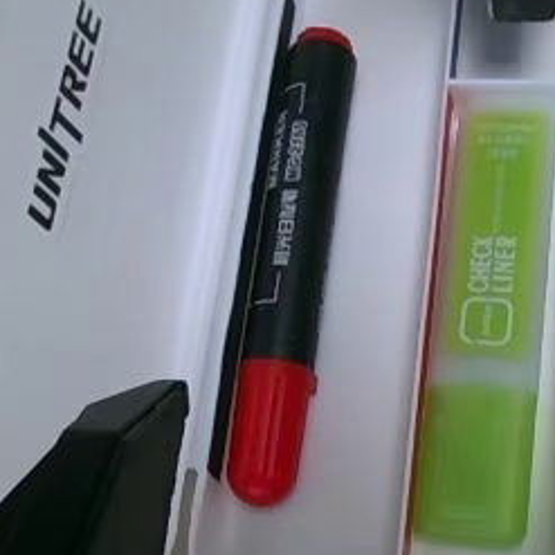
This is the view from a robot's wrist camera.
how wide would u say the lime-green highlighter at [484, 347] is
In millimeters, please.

25 millimeters

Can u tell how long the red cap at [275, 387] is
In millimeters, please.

34 millimeters

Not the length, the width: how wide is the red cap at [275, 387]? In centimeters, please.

1.5 centimeters

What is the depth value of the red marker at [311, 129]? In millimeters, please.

222 millimeters

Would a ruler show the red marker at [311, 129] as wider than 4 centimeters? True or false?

false

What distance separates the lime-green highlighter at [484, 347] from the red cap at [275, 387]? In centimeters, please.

4.8 centimeters

